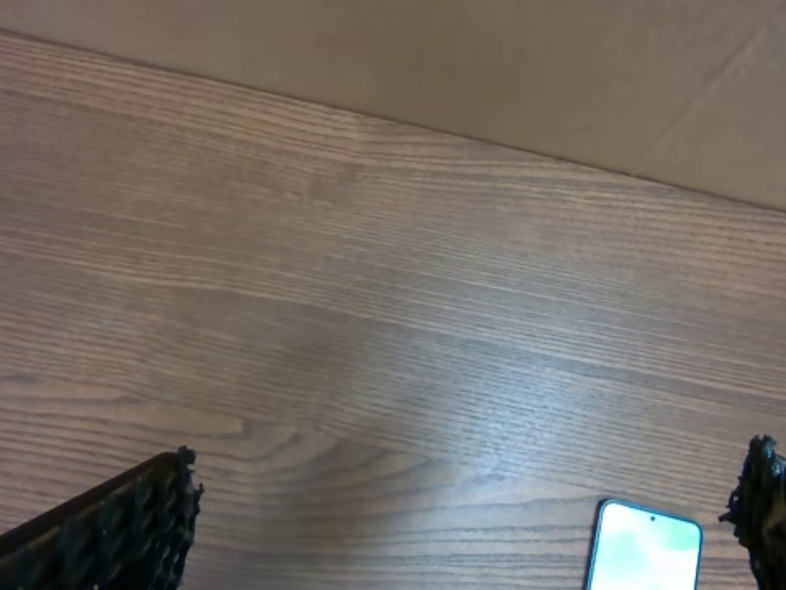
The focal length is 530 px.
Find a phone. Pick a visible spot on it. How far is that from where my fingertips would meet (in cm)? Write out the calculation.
Where the fingertips would meet: at (444, 484), depth ~ 9.5 cm
Phone: at (647, 546), depth ~ 37.1 cm
Ahead = object depth - fingertip depth = 37.1 - 9.5 = 27.6 cm
Right of the fingertips ~ 13.9 cm
Down from the fingertips ~ 14.2 cm
Straight-line distance = sqrt(ahead**2 + right**2 + down**2) = sqrt(27.6**2 + 13.9**2 + 14.2**2) = 34.0 cm
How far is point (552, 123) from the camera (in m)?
0.407
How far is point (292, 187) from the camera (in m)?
0.417
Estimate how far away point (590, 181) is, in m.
0.443
